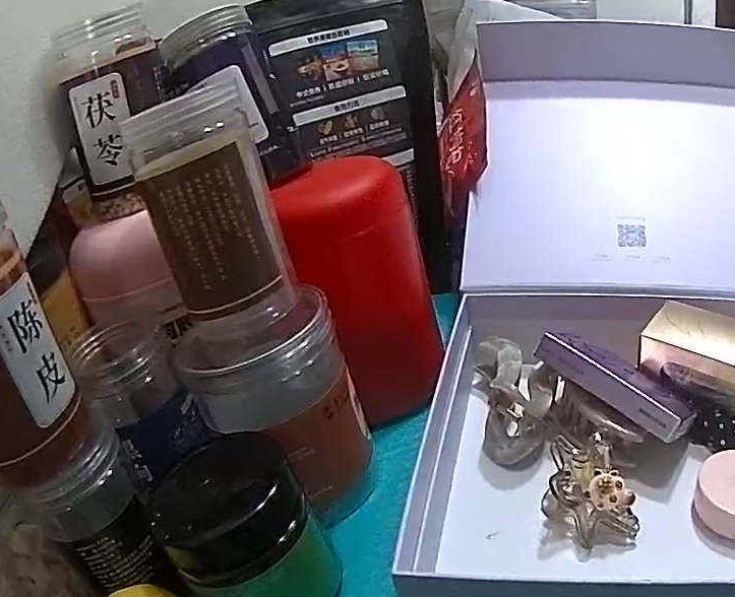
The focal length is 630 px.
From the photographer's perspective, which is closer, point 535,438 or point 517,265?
point 535,438

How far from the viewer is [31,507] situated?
0.246m

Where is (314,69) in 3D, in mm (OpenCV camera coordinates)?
(-42, -163, 421)

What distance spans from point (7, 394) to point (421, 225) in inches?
13.10

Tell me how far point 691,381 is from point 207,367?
25.8 centimetres

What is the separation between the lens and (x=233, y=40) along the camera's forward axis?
1.156 feet

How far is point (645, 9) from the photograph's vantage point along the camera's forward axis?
937mm

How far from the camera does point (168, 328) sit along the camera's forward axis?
1.067 ft

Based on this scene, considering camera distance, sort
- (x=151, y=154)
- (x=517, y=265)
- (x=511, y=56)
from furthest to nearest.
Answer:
(x=511, y=56) > (x=517, y=265) > (x=151, y=154)

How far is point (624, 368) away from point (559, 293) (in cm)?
7.5

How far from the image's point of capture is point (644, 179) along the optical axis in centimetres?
41.2

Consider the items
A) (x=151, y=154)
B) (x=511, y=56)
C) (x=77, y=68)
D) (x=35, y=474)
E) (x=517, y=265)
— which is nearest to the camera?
(x=35, y=474)

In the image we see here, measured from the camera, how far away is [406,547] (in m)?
0.238

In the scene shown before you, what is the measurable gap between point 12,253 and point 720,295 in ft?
1.270

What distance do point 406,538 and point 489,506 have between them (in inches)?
3.35

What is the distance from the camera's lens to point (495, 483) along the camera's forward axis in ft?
1.052

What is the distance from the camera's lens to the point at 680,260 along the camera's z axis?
0.369 metres

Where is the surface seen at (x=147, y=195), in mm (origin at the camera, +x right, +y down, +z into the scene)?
(-102, -51, 276)

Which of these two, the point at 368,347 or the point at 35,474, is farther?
the point at 368,347

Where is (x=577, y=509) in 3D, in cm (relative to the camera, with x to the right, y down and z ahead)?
(10.1, 10.0, 27.5)

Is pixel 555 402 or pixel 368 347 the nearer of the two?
pixel 555 402

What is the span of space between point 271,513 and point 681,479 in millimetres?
215

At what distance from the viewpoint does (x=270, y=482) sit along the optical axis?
0.252 metres
